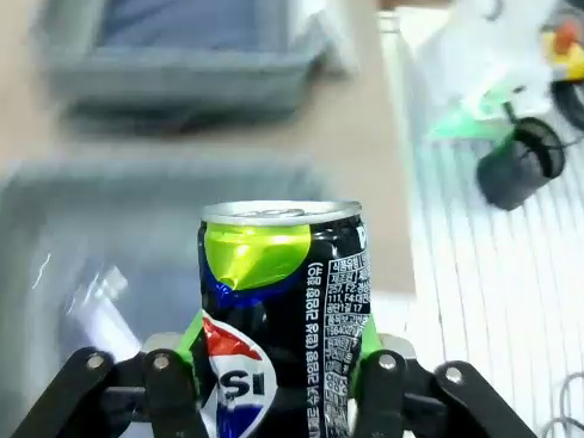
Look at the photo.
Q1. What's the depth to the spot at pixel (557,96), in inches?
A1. approximately 23.2 inches

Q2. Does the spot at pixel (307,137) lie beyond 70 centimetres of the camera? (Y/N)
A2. N

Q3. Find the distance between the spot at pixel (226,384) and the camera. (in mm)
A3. approximately 120 millimetres

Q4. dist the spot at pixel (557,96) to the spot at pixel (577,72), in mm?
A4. approximately 56 millimetres

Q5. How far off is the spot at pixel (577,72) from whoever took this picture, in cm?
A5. approximately 56.3 centimetres

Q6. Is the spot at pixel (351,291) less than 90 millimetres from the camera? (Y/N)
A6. N

